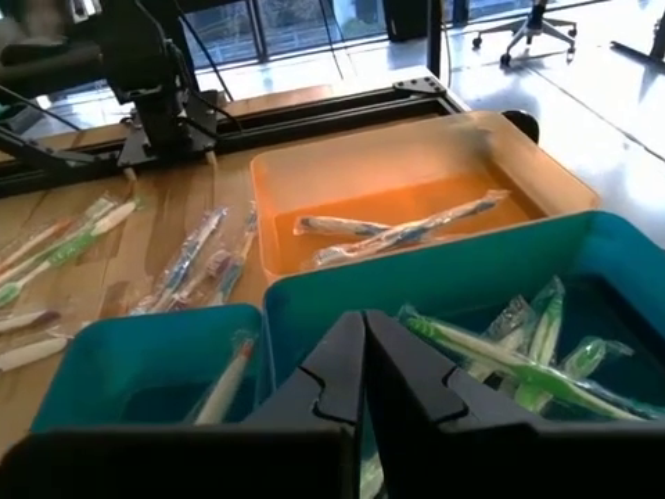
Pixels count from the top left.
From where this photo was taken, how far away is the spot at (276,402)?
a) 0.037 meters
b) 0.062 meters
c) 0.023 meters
b

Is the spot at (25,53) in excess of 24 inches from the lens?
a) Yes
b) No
a

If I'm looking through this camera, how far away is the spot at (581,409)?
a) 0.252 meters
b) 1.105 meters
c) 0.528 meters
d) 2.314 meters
a

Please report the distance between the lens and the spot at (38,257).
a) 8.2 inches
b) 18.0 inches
b

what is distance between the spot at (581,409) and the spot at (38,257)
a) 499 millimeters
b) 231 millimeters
a

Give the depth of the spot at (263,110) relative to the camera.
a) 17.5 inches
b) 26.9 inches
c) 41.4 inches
b

